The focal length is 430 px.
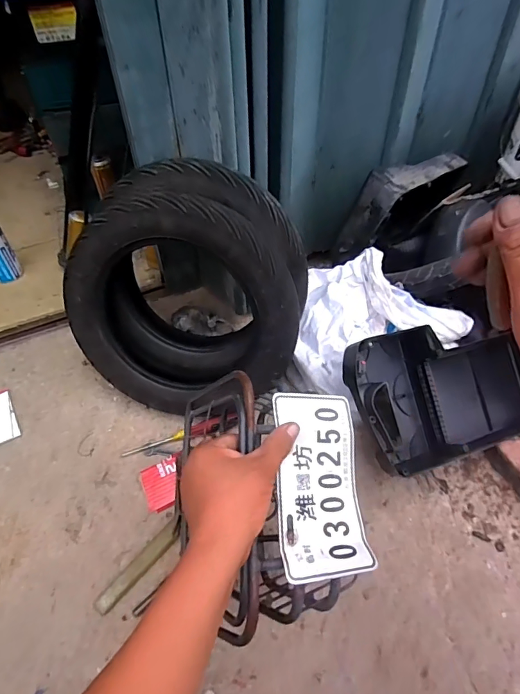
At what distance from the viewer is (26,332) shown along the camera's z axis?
0.90 m

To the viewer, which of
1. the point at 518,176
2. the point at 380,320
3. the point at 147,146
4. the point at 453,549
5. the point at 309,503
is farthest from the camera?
the point at 518,176

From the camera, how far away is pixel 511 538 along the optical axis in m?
0.68

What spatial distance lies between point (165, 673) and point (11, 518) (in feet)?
1.76

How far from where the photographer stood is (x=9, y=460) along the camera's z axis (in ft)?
2.44

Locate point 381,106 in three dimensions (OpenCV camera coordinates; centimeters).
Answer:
(22.8, -45.1, 82.2)

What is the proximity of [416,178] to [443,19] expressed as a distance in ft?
0.98

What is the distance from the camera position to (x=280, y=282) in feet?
2.06

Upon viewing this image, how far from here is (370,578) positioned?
2.114 feet

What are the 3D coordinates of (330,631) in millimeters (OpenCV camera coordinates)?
(100, 403, 605)

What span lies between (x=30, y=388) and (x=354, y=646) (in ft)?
2.31

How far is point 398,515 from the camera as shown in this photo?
2.284ft

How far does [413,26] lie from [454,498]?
793 mm

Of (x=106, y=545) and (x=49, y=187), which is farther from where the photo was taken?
(x=49, y=187)

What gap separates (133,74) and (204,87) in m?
0.12

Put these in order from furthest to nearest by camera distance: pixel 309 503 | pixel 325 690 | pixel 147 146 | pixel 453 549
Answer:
pixel 147 146 > pixel 453 549 > pixel 325 690 > pixel 309 503

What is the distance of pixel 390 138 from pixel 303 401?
0.65 meters

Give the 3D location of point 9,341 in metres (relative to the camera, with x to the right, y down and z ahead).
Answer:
(-0.513, -0.011, 0.881)

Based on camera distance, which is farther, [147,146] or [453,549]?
[147,146]

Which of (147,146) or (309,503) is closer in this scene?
(309,503)

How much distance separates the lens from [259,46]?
59.8 cm

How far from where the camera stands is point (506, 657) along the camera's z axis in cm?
57.7

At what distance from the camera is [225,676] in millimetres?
571
